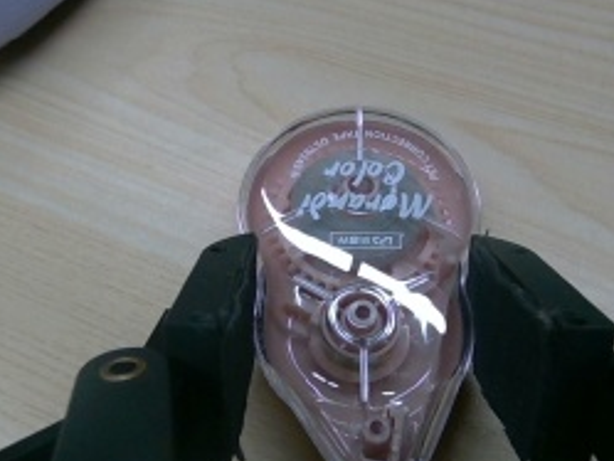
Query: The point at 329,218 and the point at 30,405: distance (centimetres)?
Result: About 7.6 cm.
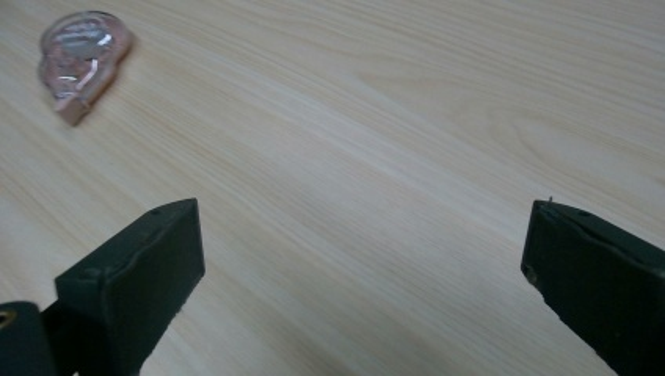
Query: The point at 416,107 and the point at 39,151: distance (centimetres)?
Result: About 20.4 cm.
